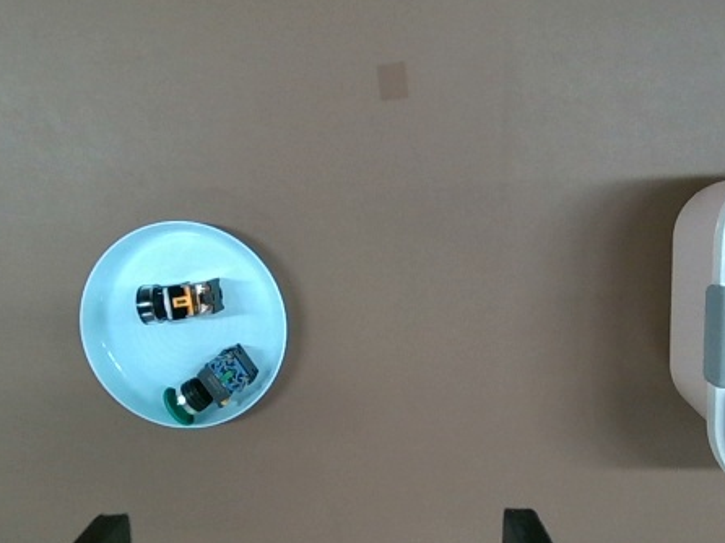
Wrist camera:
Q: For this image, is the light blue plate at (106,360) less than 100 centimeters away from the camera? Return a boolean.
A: True
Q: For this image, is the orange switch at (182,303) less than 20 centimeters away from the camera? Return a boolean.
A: False
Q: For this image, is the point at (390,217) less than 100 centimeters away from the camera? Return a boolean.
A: True
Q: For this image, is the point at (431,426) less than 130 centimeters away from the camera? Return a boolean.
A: True
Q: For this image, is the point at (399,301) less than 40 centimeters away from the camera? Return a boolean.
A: False
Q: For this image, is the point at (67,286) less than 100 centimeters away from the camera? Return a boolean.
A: True
